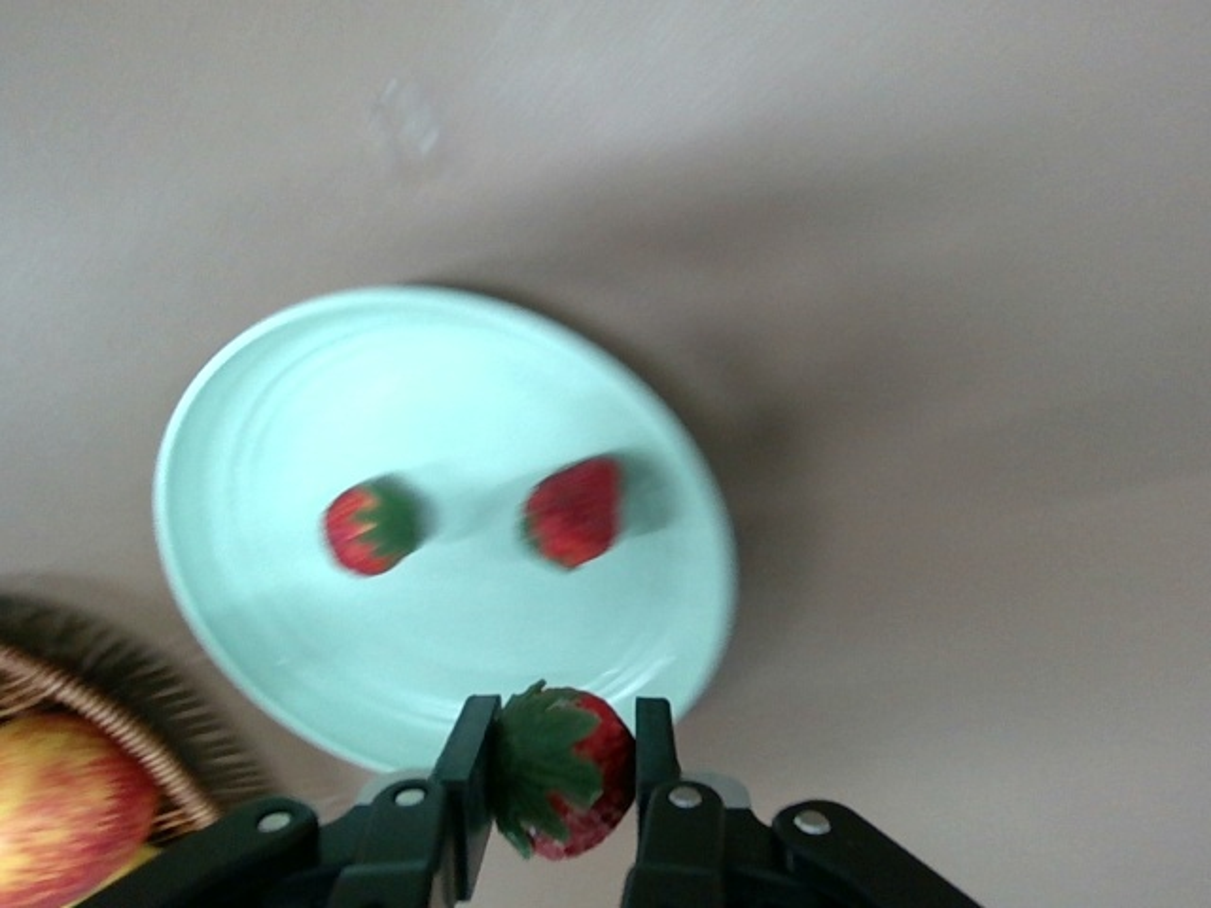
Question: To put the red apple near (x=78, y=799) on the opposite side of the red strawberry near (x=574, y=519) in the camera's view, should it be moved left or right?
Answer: right

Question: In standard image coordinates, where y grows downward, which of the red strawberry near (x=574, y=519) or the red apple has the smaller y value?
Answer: the red strawberry

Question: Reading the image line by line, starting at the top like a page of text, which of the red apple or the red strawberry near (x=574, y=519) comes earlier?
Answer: the red strawberry

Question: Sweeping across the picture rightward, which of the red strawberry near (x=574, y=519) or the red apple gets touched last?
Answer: the red strawberry

